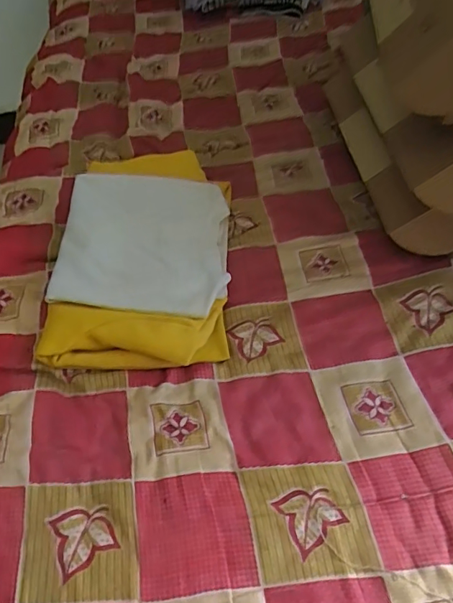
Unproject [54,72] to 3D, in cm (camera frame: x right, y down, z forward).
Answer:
(-31.8, -42.5, 89.3)

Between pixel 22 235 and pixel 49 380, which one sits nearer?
pixel 49 380

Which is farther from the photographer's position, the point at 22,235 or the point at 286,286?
the point at 22,235

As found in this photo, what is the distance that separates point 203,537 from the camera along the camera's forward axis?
436mm

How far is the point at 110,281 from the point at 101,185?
0.536 ft

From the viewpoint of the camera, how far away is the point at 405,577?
0.406 m

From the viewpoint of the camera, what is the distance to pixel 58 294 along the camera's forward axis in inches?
22.47

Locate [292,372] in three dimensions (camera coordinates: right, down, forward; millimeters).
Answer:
(72, 77, 527)

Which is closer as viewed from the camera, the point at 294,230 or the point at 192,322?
the point at 192,322

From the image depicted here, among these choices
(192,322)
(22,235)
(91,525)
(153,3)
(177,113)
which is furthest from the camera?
(153,3)

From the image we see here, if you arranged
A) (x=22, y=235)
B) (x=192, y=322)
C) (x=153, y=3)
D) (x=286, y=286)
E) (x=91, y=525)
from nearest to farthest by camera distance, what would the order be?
(x=91, y=525)
(x=192, y=322)
(x=286, y=286)
(x=22, y=235)
(x=153, y=3)

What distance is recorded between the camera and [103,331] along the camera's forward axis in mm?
535

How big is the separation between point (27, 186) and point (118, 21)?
1.755 ft

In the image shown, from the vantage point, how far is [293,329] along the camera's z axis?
55.7cm

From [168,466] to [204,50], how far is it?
0.850 metres

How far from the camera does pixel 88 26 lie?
1.074 m

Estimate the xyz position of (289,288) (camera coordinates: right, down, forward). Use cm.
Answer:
(7.8, -1.6, 59.5)

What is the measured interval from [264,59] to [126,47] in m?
0.290

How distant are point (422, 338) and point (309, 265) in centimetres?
16.3

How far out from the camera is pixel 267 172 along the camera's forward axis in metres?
0.731

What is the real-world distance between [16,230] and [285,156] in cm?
41.0

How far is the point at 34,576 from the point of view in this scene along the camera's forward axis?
0.423 metres

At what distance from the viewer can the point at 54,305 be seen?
0.568 m
